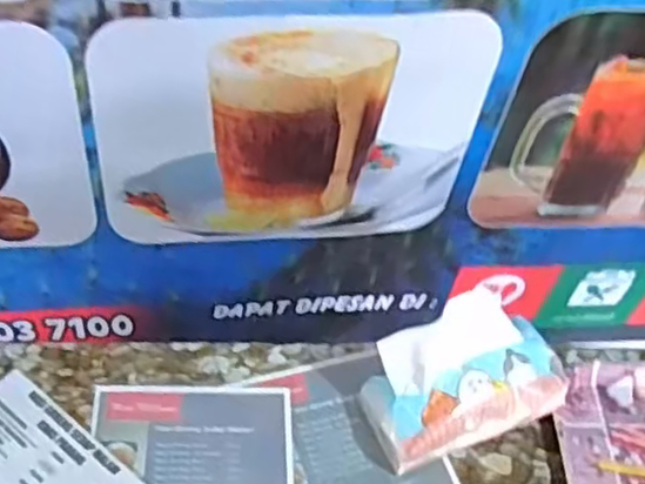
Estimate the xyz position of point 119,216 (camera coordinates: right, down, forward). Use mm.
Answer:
(-329, -39, 1253)

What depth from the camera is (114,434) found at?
0.816 m

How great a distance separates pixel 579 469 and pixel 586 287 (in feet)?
2.606

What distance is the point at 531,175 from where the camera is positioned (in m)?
1.327

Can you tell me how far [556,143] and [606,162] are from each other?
0.105 m

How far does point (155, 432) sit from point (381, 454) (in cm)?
24.3

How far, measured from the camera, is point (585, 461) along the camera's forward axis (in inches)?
33.81

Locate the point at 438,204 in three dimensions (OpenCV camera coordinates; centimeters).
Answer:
(19.2, -5.9, 136.0)

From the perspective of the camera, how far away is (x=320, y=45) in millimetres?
1078

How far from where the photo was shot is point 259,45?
41.62 inches

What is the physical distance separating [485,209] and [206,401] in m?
0.700

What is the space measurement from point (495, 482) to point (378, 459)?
0.409 ft

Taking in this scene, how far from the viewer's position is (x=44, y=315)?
1412 mm

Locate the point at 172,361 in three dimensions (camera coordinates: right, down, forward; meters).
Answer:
(-0.172, 0.136, 0.875)

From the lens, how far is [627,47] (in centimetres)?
115.9

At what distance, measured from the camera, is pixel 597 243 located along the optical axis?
4.871 feet

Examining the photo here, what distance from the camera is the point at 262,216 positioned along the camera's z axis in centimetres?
130.2

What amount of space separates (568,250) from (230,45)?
762 millimetres
